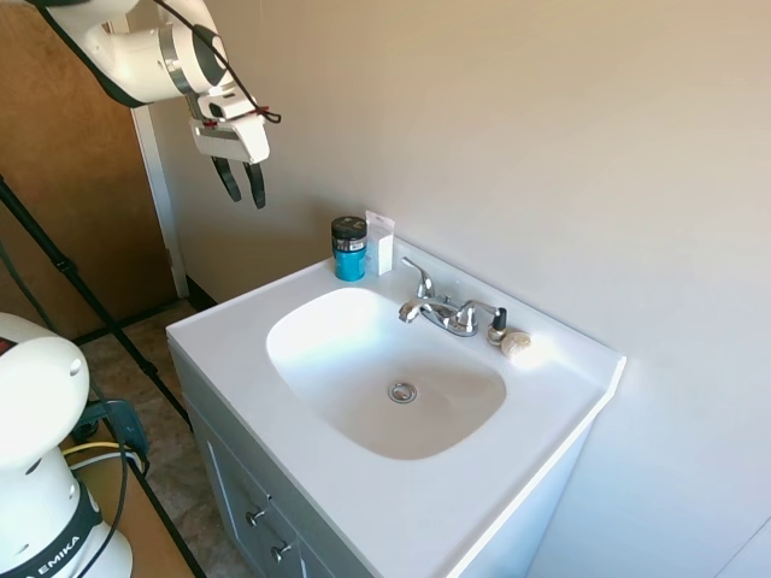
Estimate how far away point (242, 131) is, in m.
0.768
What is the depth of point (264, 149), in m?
0.801
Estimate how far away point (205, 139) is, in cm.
87.3
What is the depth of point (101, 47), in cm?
59.4
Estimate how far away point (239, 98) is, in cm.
77.0
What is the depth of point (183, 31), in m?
0.652
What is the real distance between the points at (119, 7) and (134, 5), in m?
0.015
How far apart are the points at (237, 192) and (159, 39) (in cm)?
32.6
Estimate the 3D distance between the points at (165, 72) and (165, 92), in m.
0.033
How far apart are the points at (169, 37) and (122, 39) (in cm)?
6.7
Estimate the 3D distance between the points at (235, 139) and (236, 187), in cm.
15.2
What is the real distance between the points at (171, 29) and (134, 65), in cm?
7.3
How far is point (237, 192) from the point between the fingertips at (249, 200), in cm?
4.2
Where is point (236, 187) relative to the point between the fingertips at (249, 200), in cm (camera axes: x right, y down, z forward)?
-3.1, -2.9, 1.5
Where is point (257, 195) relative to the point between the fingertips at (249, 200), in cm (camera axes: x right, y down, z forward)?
2.8, 0.0, -4.9
